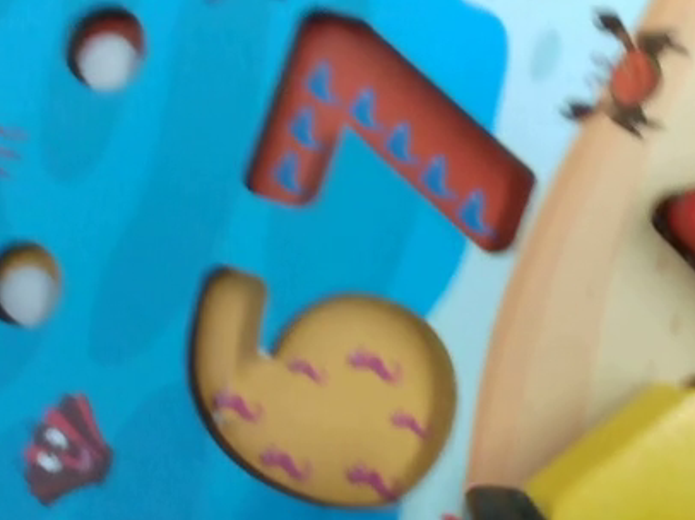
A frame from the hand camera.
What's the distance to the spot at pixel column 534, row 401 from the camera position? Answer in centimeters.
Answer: 13.4 cm
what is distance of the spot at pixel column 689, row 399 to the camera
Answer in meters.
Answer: 0.121 m
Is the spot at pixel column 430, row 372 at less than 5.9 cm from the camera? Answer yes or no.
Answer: no
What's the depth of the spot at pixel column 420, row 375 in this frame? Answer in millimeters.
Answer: 140 mm
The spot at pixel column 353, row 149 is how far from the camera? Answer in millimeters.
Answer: 145 mm
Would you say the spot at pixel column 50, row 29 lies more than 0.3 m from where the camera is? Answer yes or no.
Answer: no
